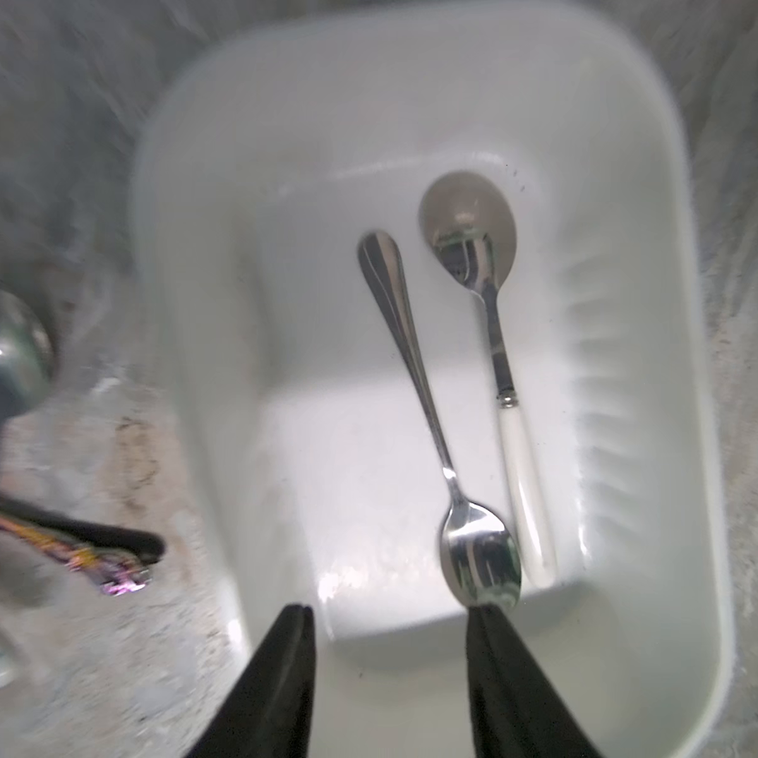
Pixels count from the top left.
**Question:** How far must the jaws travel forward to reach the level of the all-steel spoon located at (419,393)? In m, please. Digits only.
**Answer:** 0.105

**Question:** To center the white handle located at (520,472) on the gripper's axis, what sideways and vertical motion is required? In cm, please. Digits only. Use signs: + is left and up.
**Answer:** [-5.9, -3.2]

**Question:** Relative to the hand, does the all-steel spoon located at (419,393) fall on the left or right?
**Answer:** right

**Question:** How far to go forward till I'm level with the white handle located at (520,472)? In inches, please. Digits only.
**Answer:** 3.7

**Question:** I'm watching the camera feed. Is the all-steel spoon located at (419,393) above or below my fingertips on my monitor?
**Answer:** above

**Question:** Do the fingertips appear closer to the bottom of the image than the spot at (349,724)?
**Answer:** no

